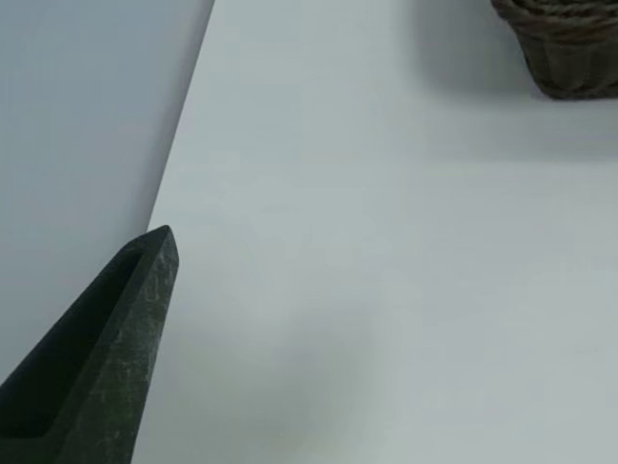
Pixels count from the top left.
Operator: Looking at this photo, what's the depth of point (10, 462)? Reply in plain English.
Robot: Its depth is about 0.071 m.
Operator: Looking at this photo, what's the depth of point (314, 212)? Reply in plain English.
Robot: Its depth is about 0.402 m.
Operator: Looking at this photo, what's the depth of point (537, 33)? Reply in plain English.
Robot: Its depth is about 0.310 m.
Operator: Looking at this photo, what's the depth of point (32, 245)? Reply in plain English.
Robot: Its depth is about 0.336 m.
Operator: Looking at this photo, what's the depth of point (122, 428)? Reply in plain English.
Robot: Its depth is about 0.092 m.
Operator: Looking at this photo, what's the depth of point (550, 375)? Reply in plain English.
Robot: Its depth is about 0.311 m.
